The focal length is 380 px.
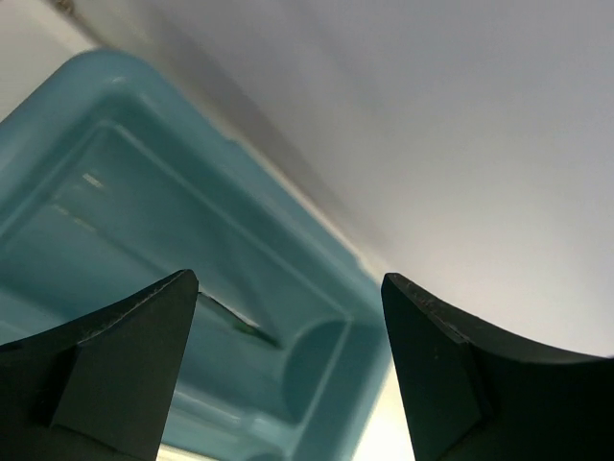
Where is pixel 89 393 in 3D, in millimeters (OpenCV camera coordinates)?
(-44, 32, 76)

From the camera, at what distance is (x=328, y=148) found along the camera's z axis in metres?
0.292

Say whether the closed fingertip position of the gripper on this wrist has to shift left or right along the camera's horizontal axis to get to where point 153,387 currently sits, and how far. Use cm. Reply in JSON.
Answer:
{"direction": "left", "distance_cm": 3.8}

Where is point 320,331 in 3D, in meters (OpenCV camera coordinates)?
(0.016, 0.085, 0.334)

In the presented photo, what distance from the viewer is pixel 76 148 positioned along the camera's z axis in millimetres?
200

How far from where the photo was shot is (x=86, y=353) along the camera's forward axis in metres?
0.075

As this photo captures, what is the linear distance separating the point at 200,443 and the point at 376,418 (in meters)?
0.231

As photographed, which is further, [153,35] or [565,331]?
[565,331]

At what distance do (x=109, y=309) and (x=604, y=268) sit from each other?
313 millimetres

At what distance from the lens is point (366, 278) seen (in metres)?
0.282

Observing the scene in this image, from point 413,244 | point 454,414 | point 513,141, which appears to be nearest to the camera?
point 454,414

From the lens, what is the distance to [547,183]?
0.730 ft

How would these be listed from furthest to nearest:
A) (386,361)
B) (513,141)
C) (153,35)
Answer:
(386,361)
(153,35)
(513,141)

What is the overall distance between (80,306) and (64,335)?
0.184 meters

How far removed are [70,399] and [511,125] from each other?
0.222 metres

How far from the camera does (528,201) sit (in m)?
0.242

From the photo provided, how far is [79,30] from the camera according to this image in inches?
9.63

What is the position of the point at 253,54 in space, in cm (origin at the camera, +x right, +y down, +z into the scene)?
(-3.2, -11.9, 24.3)

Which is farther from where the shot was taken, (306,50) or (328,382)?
(328,382)

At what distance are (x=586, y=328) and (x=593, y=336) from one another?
0.018m

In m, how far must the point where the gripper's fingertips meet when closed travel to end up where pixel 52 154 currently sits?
0.124

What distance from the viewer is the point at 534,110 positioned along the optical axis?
0.613 feet

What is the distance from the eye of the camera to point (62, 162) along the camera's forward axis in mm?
197

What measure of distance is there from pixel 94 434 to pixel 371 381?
9.78 inches

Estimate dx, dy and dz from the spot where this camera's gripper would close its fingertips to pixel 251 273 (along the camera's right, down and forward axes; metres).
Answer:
(-0.035, 0.012, 0.144)

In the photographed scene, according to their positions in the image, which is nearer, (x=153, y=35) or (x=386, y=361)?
(x=153, y=35)

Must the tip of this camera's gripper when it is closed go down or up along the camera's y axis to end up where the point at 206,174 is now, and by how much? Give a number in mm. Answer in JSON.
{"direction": "up", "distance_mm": 53}
